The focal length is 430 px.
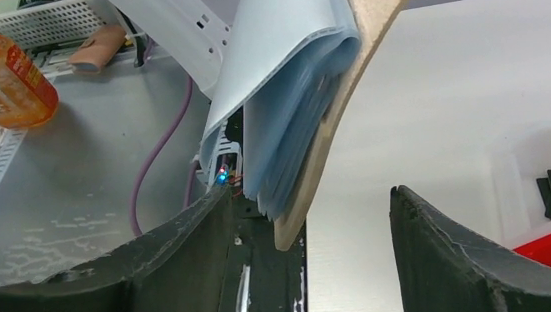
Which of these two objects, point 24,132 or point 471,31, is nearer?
point 471,31

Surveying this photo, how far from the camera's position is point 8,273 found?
0.572 metres

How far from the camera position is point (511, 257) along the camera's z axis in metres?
0.082

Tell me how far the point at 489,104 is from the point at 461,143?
0.076m

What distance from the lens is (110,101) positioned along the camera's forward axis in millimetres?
743

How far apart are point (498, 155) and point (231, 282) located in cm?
34.1

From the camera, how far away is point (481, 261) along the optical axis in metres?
0.079

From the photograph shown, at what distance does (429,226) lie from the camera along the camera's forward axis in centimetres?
10.1

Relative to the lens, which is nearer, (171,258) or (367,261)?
(171,258)

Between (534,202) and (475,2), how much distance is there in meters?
0.379

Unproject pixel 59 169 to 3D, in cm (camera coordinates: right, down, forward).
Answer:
(-31.7, 2.0, 66.9)

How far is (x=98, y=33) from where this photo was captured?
0.827m

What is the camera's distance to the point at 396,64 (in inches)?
24.71

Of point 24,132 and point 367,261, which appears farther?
point 24,132

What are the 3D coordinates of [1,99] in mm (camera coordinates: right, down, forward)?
(-411, -86, 685)

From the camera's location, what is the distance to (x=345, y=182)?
20.73 inches

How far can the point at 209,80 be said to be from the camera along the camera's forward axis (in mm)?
449

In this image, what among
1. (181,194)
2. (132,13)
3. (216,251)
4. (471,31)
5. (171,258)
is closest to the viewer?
(171,258)

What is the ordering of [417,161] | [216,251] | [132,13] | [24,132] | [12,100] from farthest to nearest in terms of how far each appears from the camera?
[24,132] → [12,100] → [417,161] → [132,13] → [216,251]

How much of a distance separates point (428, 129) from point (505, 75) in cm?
14.2

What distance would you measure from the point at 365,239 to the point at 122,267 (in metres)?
0.419

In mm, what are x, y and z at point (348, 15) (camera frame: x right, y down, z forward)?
(17, -32, 98)

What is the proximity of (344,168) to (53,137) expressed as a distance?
476 millimetres
